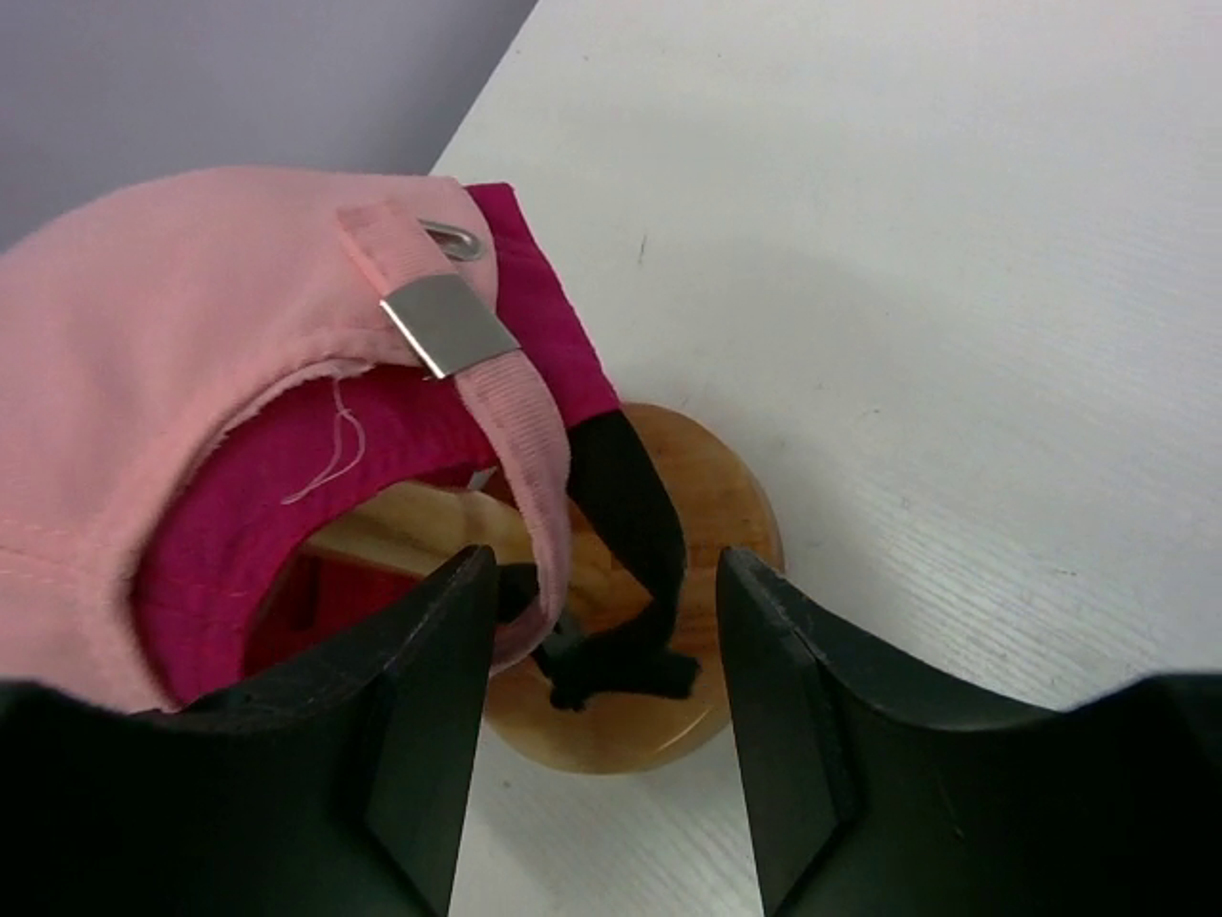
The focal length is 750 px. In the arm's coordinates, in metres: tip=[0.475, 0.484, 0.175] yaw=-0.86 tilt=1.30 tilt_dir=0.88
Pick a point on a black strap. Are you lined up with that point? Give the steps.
Black strap: at (617, 488)
Going straight down, the gripper lands at: (592, 550)
Offset right in the picture ≈ 0.005 m
Offset up in the picture ≈ 0.012 m
Picture right, in the arm's axes = (cos(yaw), sin(yaw)) = (cos(-0.86), sin(-0.86)) = (0.652, -0.758)
Picture up, in the arm's axes = (-sin(yaw), cos(yaw)) = (0.758, 0.652)
Move = offset right × picture right + offset up × picture up = 0.005 × (0.652, -0.758) + 0.012 × (0.758, 0.652) = (0.012, 0.004) m
Target = tip + move = (0.475, 0.484) + (0.012, 0.004) = (0.487, 0.488) m
Distance to move = √(0.012² + 0.004²) = 0.013 m
Lined up (within 0.02 m)? 0.013 < 0.02, so yes
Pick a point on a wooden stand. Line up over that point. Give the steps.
Wooden stand: at (625, 734)
Going straight down, the gripper lands at: (592, 550)
Offset right in the picture ≈ -0.074 m (measured in the arm's xy plane; from this camera angle, the point appears right of the landing spot)
Offset up in the picture ≈ -0.030 m
Picture right, in the arm's axes = (cos(yaw), sin(yaw)) = (cos(-0.86), sin(-0.86)) = (0.652, -0.758)
Picture up, in the arm's axes = (-sin(yaw), cos(yaw)) = (0.758, 0.652)
Move = offset right × picture right + offset up × picture up = -0.074 × (0.652, -0.758) + (-0.030) × (0.758, 0.652) = (-0.071, 0.037) m
Target = tip + move = (0.475, 0.484) + (-0.071, 0.037) = (0.404, 0.521) m
Distance to move = √((-0.071)² + 0.037²) = 0.080 m
Lined up before moving (within 0.02 m)? 0.080 ≥ 0.02, so no
